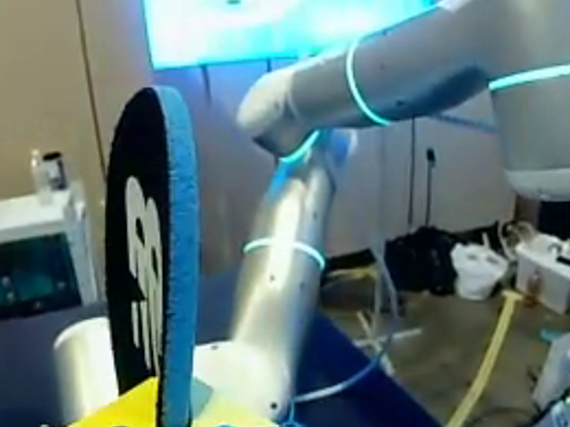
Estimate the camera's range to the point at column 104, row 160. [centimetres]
195.7 centimetres
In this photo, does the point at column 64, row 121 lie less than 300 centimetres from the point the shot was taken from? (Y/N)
Y
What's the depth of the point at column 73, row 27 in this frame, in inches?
68.3 inches
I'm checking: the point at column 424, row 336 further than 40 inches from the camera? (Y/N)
Y
